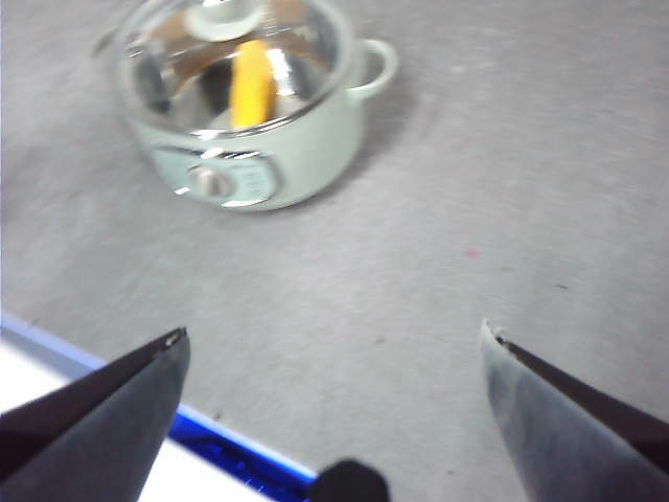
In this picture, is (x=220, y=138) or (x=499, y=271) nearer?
(x=220, y=138)

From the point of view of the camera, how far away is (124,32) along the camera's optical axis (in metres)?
0.452

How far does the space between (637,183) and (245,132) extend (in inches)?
16.36

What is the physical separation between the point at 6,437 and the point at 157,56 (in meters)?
0.475

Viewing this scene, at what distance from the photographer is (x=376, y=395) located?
41.9 cm

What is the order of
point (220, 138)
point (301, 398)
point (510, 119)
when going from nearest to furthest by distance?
point (220, 138) < point (301, 398) < point (510, 119)

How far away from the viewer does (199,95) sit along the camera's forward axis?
0.517 meters

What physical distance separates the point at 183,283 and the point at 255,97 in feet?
0.681

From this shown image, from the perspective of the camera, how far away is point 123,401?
0.313 ft

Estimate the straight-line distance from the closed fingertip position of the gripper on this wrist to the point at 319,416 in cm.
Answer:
30.4

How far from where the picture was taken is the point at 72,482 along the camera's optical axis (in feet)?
0.267

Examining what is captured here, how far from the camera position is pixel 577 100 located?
568 mm

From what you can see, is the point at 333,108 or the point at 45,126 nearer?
the point at 333,108

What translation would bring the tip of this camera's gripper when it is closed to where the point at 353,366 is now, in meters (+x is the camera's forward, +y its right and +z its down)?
(0.298, 0.010, 0.081)

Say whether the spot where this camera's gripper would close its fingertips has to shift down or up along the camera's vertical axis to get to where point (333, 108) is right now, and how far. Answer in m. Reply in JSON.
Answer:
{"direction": "up", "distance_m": 0.153}

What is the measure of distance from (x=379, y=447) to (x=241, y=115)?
0.349m

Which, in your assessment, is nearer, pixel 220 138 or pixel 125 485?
pixel 125 485

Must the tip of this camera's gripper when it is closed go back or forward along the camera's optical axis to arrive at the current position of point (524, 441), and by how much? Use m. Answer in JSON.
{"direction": "back", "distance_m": 0.022}

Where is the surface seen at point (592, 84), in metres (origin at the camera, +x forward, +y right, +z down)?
(0.579, 0.305, -0.202)

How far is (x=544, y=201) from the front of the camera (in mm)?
505

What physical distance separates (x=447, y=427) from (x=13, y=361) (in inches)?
16.11

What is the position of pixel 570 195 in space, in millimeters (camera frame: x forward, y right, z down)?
(507, 243, -58)

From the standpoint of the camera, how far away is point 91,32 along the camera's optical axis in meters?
0.665

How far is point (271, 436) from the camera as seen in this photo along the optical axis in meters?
0.407

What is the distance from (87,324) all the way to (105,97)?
1.007 feet

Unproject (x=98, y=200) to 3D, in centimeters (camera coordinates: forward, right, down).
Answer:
(53.1, -27.4, -5.5)

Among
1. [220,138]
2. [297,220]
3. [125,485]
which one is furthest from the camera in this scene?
[297,220]
